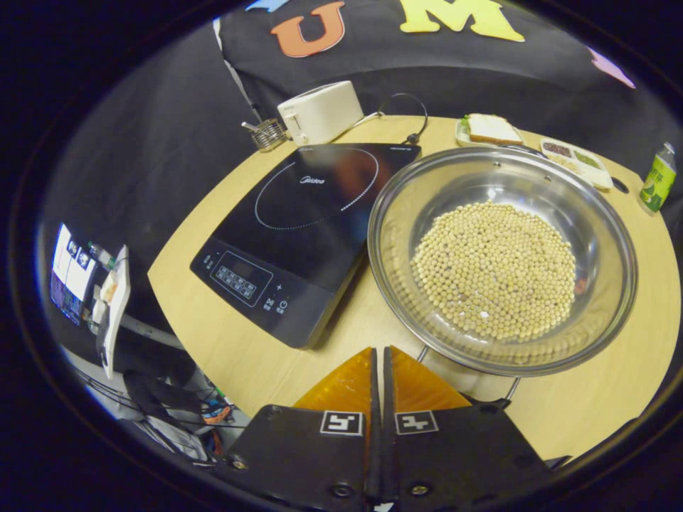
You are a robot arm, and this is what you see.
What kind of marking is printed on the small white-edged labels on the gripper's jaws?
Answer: They carry black-and-white square patterns that look like fiducial markers.
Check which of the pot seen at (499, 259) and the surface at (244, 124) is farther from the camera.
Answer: surface at (244, 124)
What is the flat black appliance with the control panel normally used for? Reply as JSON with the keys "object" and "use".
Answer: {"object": "induction cooktop", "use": "heating pots and pans to cook food"}
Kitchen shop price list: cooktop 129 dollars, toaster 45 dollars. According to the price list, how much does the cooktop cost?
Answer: The cooktop costs 129 dollars.
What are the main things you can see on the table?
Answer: The table holds a black induction cooktop, a large metal pan of round beige beans, a white toaster, a wire container, some bread, a divided dish of food and a green-labelled bottle.
